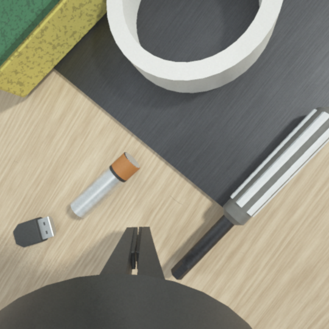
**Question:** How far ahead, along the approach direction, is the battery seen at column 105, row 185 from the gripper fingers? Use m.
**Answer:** 0.016 m

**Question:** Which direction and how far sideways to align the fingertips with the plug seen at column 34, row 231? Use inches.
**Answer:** 2.9 in left

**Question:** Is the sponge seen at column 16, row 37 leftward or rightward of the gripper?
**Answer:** Left

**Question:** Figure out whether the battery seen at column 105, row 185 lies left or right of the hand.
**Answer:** Left

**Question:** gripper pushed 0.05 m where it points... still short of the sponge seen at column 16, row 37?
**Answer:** Nope

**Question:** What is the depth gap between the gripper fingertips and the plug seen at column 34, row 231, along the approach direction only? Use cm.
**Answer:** 2.7 cm

